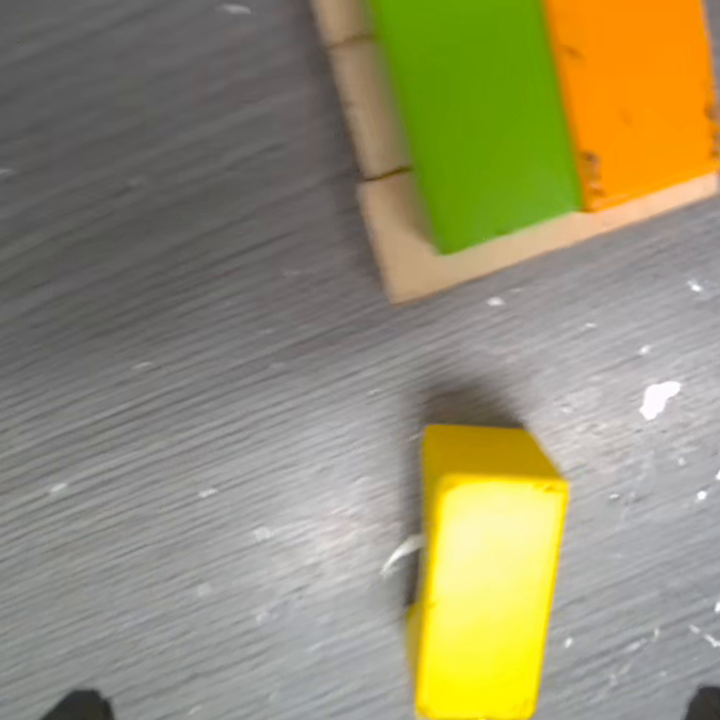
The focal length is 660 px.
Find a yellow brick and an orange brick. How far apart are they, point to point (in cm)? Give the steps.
Yellow brick: at (485, 579), depth ≈ 14.5 cm
Orange brick: at (617, 12), depth ≈ 11.9 cm
Offset across the image ≈ 10.6 cm
Depth offset = 14.5 - 11.9 = 2.6 cm
Straight-line distance = sqrt(offset across the image^2 + depth offset^2) = sqrt(10.6^2 + 2.6^2) = 10.9 cm
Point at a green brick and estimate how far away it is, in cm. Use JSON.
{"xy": [460, 49], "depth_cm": 11.8}
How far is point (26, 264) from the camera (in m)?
0.15
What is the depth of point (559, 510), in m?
0.14
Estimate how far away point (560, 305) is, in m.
0.16
